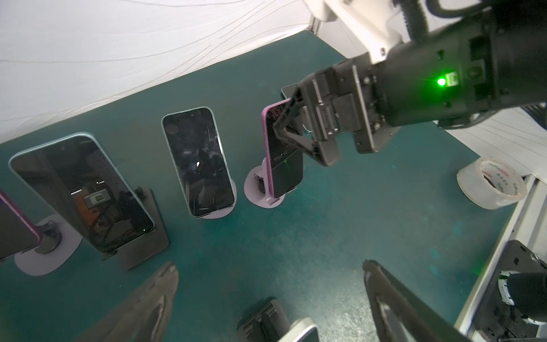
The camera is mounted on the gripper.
In comparison with the black stand at 134,253, is the lilac phone stand at 261,198 positioned left or right in the photo?

right

Assuming the black stand at 134,253 stays put, should the lilac phone stand at 261,198 be carried down or up in the picture to reach it?

down

If the gripper moves 50 centimeters straight forward, do its fingertips overshoot the position level with the lilac phone stand at 261,198? Reply YES or NO.

YES

